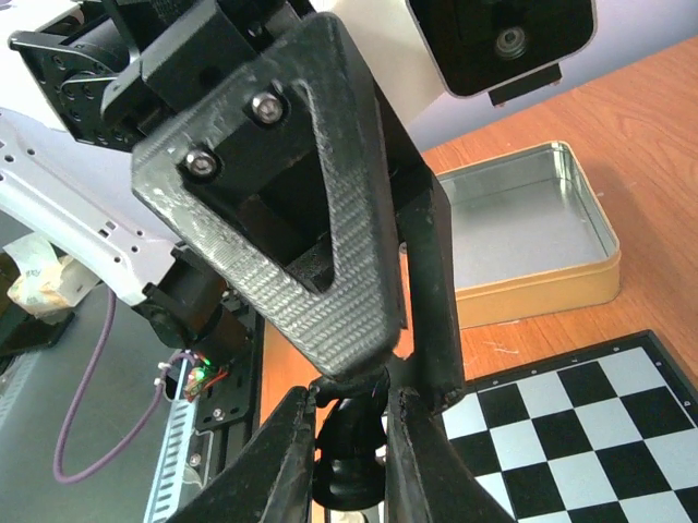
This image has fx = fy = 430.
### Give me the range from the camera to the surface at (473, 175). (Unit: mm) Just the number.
502

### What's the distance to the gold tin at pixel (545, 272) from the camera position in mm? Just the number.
353

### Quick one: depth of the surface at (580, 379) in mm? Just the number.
324

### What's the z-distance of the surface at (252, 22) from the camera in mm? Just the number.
107

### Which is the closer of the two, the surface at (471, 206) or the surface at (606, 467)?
surface at (606, 467)

